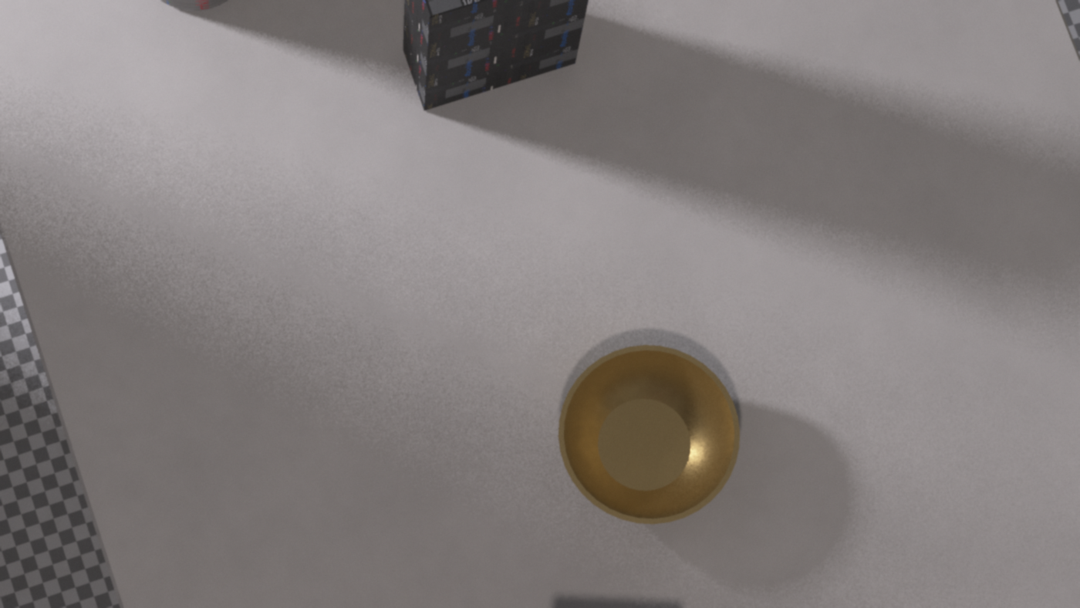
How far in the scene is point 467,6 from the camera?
163.9 centimetres

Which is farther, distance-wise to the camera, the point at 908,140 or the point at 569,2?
the point at 908,140

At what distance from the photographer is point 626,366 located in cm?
175.1

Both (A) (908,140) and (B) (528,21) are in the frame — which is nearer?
(B) (528,21)

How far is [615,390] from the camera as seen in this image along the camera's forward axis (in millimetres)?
1760

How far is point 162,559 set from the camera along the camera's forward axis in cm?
173.6

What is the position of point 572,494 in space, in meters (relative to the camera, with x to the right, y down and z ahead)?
(0.018, 0.105, 1.756)

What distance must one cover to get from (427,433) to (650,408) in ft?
0.407

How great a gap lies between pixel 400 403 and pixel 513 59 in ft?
0.656

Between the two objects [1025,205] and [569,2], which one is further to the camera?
[1025,205]

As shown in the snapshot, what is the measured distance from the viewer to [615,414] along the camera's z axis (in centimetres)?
176.3

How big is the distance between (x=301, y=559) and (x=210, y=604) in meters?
0.055

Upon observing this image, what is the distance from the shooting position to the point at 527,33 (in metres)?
1.721

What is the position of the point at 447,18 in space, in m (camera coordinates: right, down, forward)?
(-0.048, -0.148, 1.647)

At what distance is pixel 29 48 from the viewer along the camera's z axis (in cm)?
179.7

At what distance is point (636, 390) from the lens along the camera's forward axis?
1.763m

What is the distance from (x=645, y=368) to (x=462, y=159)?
0.160 metres
